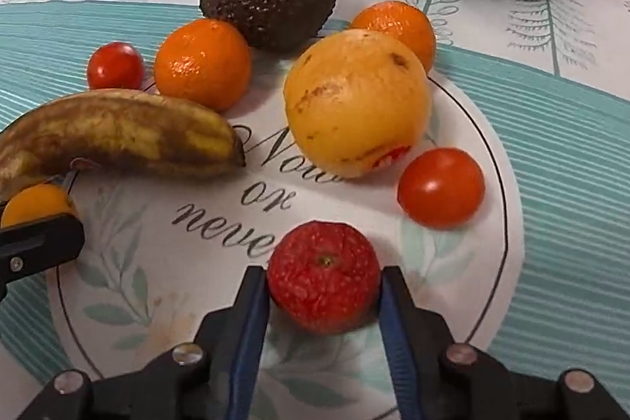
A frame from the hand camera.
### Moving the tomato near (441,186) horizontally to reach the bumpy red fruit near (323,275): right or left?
left

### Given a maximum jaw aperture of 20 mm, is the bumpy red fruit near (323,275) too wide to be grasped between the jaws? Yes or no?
yes

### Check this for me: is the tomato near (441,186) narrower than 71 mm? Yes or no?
yes

